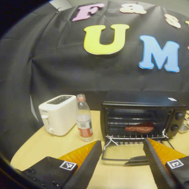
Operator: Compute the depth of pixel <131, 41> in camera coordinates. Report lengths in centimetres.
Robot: Pixel <131, 41> sits 57 centimetres from the camera.
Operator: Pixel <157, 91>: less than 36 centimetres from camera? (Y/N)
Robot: N
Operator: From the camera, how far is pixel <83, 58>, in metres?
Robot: Along the camera's viewing axis, pixel <83, 58> is 0.67 metres out.
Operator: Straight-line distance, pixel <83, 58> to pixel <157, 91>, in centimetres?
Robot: A straight line from pixel <83, 58> to pixel <157, 91> would be 62 centimetres long.
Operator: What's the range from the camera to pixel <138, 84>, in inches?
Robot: The depth of pixel <138, 84> is 25 inches.
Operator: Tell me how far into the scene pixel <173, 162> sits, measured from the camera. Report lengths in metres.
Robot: The estimated depth of pixel <173, 162> from the camera is 0.04 metres.
